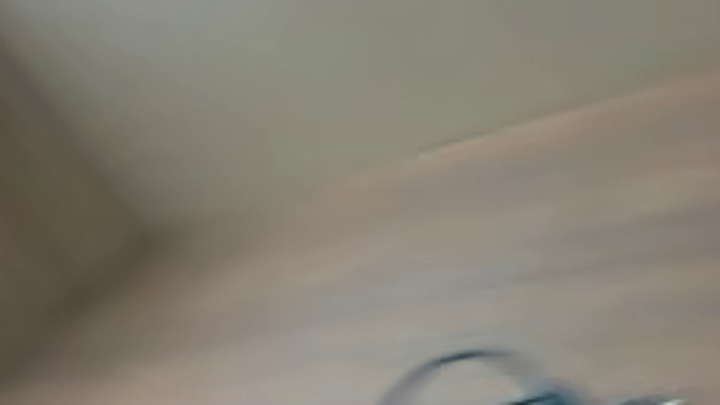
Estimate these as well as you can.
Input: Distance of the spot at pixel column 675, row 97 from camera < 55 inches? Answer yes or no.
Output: Yes
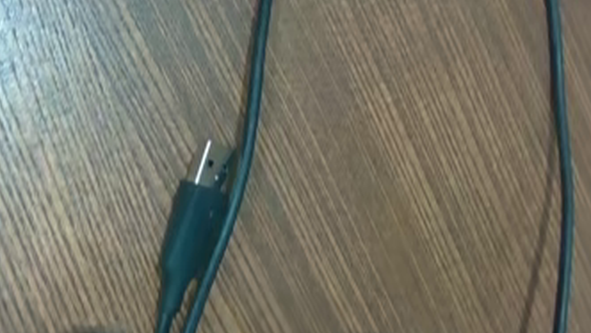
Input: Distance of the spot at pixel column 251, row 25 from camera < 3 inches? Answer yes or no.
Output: No
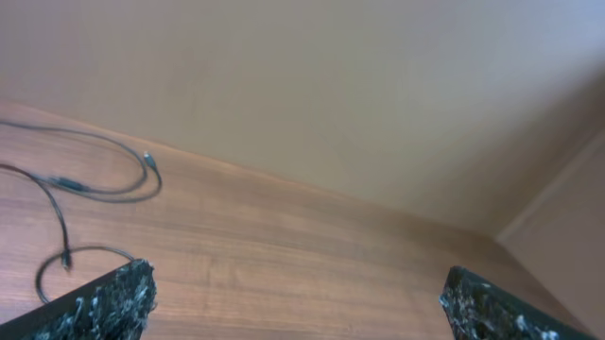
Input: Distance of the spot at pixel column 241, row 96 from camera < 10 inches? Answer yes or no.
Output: No
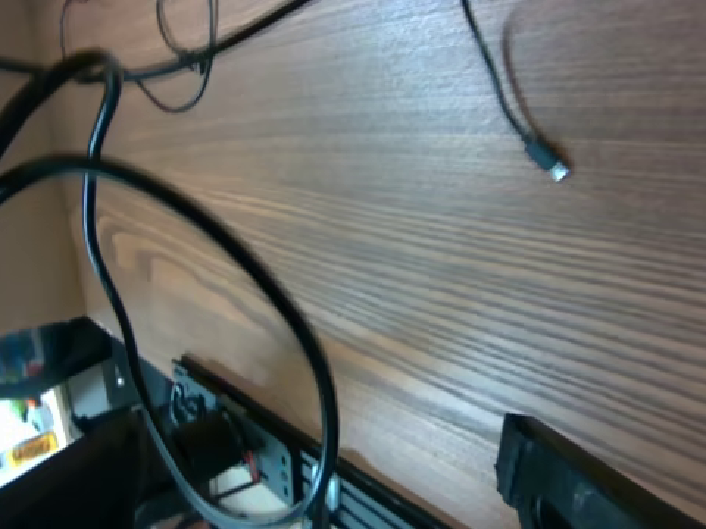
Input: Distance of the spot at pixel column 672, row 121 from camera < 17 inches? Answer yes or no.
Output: Yes
